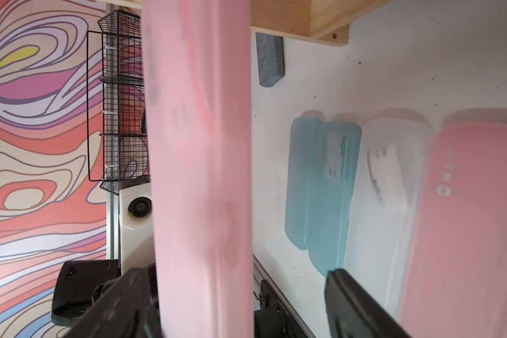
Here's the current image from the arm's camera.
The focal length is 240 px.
### Distance between end-effector fingertips and the flat pink pencil case near column 483, row 230?
21.5 centimeters

